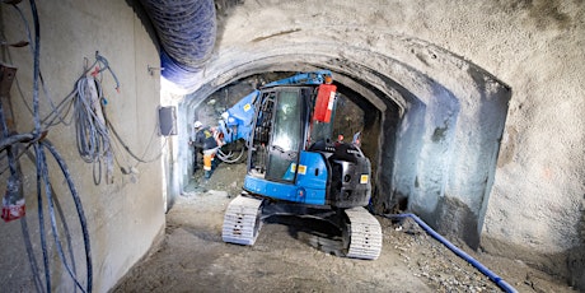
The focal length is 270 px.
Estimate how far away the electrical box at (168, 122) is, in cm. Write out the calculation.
Edges: (167, 106), (168, 135)
True span ≈ 32.0 cm
Span in the image = √((168 − 167)² + (135 − 106)²) = 29 px
Depth = focal length × true span ÷ span in the image = 270 × 32.0 ÷ 29 = 297.9 cm
